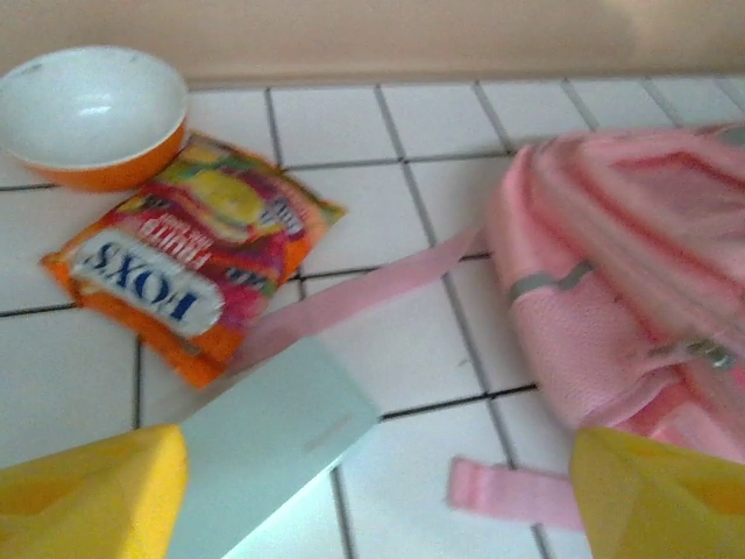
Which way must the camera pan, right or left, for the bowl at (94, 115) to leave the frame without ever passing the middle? right
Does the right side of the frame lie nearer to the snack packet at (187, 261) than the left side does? no
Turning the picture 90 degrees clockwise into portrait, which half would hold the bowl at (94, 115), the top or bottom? top
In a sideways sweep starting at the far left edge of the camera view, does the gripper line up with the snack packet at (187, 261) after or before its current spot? before
